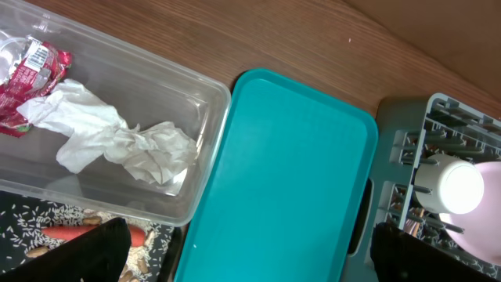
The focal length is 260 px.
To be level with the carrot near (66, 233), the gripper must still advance 0.185 m.
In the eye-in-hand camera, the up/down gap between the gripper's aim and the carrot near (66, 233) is 0.195 m down.
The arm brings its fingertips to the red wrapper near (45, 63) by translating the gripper 0.246 m left, 0.024 m up and 0.240 m forward.
